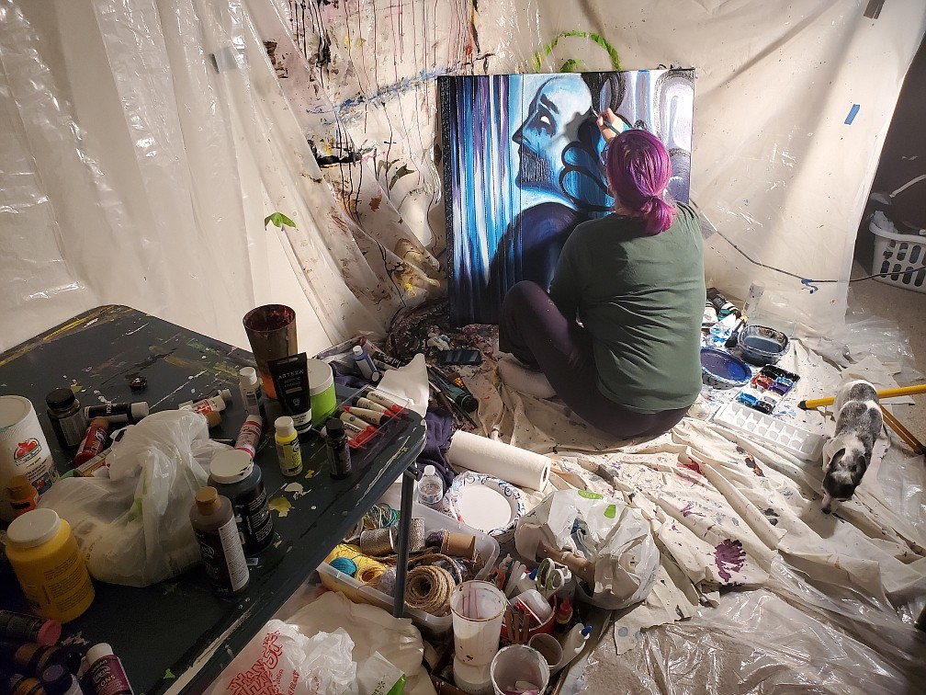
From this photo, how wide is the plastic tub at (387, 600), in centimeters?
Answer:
Approx. 38.6 cm
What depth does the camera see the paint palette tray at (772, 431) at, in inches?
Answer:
Approx. 95.6 in
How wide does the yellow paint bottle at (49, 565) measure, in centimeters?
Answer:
Approx. 8.8 cm
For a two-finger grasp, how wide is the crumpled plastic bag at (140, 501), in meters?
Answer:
Approx. 0.272 m
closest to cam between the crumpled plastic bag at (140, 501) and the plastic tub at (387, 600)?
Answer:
The crumpled plastic bag
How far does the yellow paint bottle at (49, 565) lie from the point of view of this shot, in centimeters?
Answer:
Approx. 98.6 cm
